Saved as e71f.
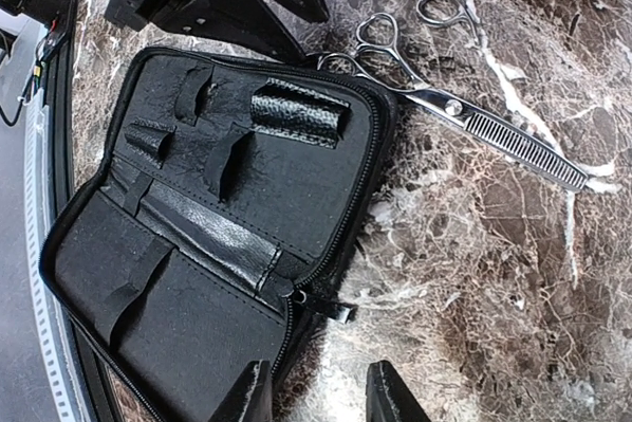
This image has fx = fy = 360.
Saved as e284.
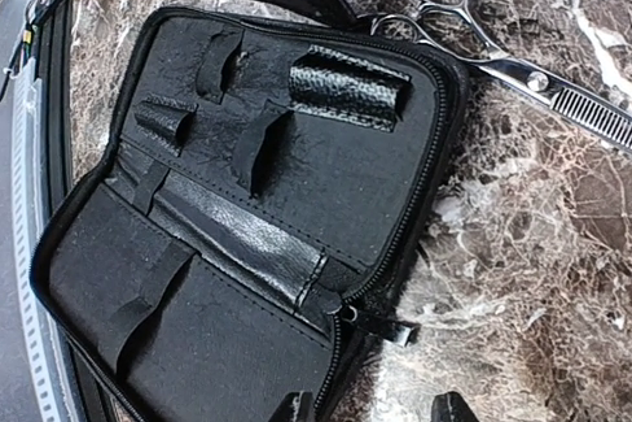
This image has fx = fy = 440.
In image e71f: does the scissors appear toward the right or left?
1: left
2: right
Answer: 2: right
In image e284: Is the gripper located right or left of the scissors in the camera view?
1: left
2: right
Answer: 1: left
